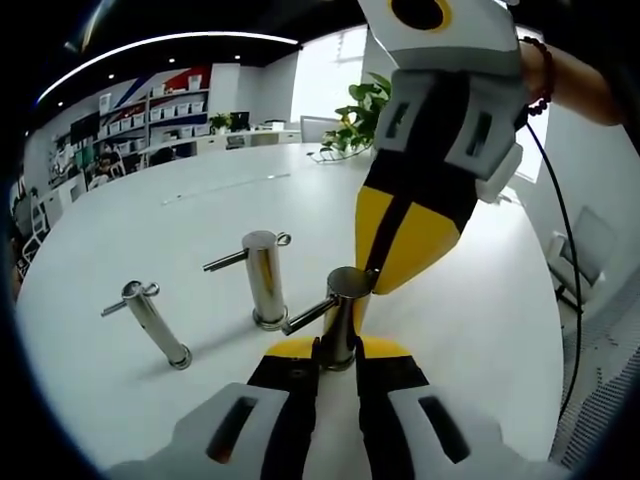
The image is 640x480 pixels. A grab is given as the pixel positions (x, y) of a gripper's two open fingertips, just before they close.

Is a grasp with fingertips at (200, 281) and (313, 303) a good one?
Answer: Yes

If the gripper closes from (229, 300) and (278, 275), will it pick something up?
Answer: No

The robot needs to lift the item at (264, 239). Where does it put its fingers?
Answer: [[212, 288], [302, 276]]

